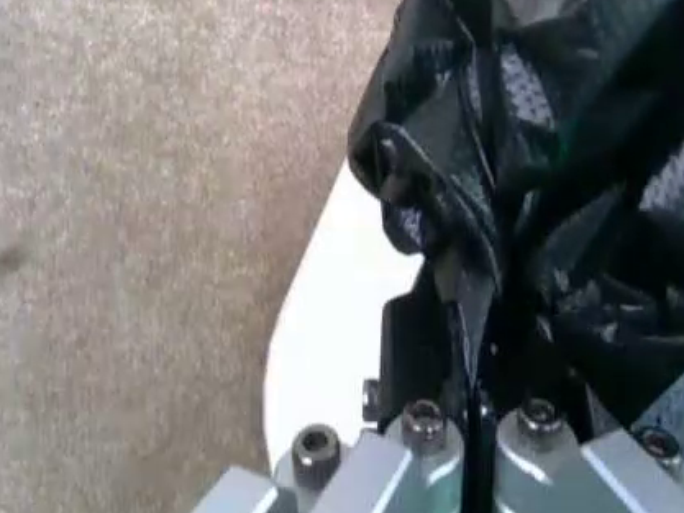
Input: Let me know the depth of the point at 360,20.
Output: about 49.7cm
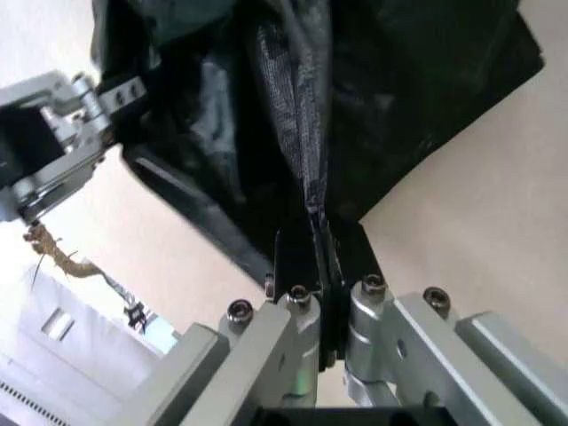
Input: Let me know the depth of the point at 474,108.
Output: about 24.6cm
